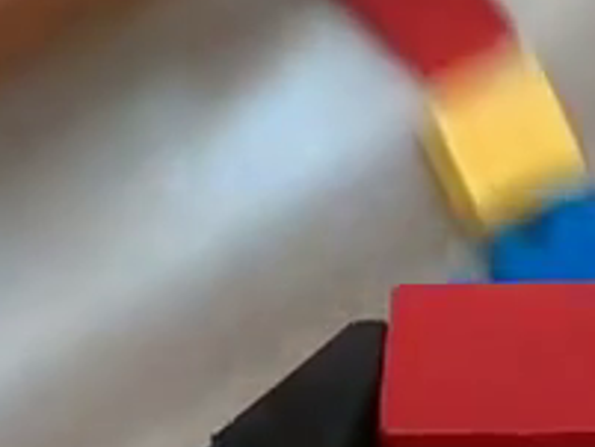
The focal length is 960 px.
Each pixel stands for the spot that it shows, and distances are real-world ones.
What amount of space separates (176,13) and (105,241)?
0.200ft

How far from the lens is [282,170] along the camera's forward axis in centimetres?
25.1

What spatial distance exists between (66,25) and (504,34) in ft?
0.369

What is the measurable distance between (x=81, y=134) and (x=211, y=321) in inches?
2.26

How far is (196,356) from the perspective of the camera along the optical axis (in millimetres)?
249

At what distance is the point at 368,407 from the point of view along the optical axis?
0.085m

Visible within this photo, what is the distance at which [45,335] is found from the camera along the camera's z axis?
9.82 inches

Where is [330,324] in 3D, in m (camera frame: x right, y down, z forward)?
(0.009, 0.026, 0.249)

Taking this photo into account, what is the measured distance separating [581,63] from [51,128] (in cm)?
13.9

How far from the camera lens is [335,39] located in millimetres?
252

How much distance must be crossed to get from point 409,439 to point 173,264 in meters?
0.176

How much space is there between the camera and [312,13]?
0.252 meters

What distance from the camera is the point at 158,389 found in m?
0.249

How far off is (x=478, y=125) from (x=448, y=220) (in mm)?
37

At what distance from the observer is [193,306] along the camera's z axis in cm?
25.0

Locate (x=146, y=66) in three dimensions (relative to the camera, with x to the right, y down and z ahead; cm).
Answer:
(-3.7, -4.0, 25.2)

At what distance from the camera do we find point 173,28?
25.2 cm

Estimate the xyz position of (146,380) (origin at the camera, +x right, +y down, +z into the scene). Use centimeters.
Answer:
(-3.7, 3.9, 24.9)
